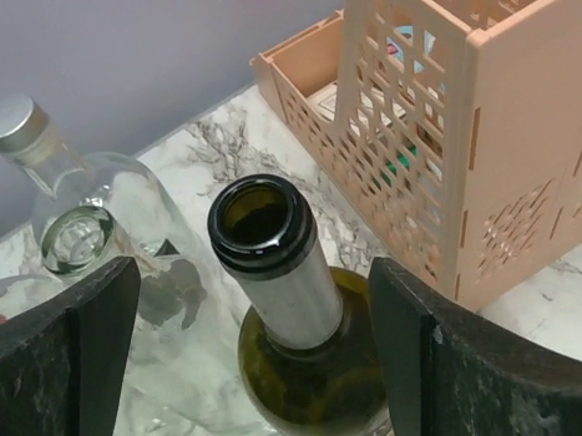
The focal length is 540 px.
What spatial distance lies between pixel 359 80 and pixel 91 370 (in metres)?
0.239

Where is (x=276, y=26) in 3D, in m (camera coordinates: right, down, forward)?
(-0.017, -0.215, 0.601)

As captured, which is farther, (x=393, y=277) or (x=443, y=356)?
(x=393, y=277)

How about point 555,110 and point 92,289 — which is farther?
point 555,110

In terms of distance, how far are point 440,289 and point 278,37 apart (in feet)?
1.199

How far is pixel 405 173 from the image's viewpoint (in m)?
0.319

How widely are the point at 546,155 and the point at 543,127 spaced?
30 mm

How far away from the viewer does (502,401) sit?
0.215 feet

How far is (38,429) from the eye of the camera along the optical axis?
8.4cm

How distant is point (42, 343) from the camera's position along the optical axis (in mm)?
88

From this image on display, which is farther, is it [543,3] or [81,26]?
[81,26]

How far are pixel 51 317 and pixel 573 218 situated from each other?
1.184 feet

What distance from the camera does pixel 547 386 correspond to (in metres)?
0.062

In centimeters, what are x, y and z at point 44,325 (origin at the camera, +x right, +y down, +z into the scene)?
(-4.3, 1.9, 9.4)

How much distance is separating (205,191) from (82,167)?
7.99 inches

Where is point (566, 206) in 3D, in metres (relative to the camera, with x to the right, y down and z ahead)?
(0.174, -0.008, 0.346)

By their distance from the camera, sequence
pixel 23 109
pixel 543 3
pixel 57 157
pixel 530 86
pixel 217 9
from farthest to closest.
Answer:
pixel 217 9
pixel 57 157
pixel 23 109
pixel 530 86
pixel 543 3

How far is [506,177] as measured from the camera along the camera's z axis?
0.271m

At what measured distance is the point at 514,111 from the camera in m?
0.226

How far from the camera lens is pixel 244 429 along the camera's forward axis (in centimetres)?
37.9

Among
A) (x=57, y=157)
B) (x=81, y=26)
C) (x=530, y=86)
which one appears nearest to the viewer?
(x=530, y=86)

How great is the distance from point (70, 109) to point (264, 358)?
0.418 metres

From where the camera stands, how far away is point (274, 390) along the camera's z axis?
0.214m
